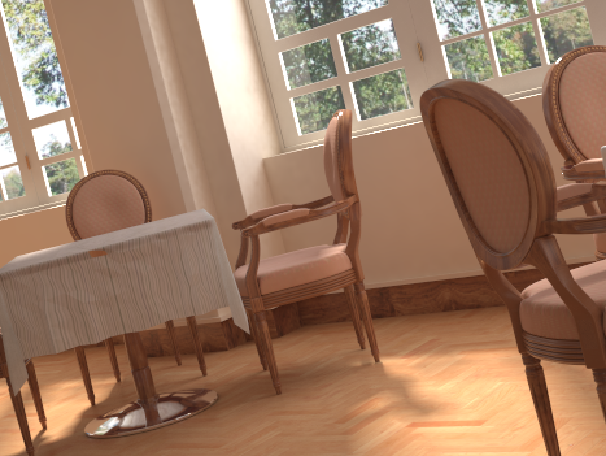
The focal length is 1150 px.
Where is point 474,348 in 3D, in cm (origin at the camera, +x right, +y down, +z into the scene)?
(60, 42, 411)

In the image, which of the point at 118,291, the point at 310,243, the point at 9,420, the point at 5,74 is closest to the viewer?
the point at 118,291

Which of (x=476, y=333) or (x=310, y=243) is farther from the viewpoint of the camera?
(x=310, y=243)

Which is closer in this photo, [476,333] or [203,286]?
[203,286]

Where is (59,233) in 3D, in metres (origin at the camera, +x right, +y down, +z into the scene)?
(-1.34, 0.03, 6.27)

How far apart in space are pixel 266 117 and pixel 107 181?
0.81m

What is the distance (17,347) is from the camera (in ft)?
12.5

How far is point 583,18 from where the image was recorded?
4.44 meters

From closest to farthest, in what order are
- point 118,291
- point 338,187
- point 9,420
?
point 118,291 → point 338,187 → point 9,420

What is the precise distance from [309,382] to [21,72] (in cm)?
310

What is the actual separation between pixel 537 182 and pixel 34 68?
4620 millimetres

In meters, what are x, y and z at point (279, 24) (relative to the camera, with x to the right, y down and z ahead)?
(-0.11, -0.94, 5.28)

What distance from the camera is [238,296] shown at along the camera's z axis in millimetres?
3911

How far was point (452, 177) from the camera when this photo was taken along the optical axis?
2561 millimetres

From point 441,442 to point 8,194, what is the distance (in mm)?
4241

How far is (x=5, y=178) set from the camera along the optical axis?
22.0ft

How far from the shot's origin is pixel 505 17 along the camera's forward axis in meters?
4.62

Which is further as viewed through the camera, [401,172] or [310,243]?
[310,243]

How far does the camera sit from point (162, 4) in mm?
5191

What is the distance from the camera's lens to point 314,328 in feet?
17.3

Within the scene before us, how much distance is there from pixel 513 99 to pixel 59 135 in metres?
2.76

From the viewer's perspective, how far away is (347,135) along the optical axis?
4.17 meters

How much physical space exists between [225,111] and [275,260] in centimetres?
102
